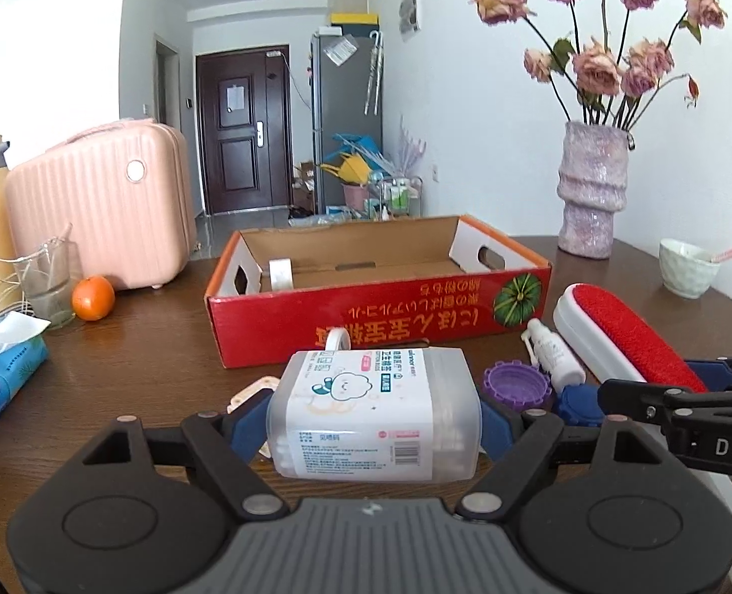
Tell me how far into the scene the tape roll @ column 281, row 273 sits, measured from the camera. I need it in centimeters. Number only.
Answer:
43.7
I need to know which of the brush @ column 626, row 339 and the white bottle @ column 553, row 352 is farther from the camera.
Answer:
white bottle
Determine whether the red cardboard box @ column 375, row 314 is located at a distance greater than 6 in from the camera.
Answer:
Yes
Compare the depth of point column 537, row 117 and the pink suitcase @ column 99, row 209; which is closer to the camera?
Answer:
pink suitcase @ column 99, row 209
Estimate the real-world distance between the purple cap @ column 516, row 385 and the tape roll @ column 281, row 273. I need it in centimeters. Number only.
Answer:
29.1
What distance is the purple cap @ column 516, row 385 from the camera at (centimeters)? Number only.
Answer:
26.3
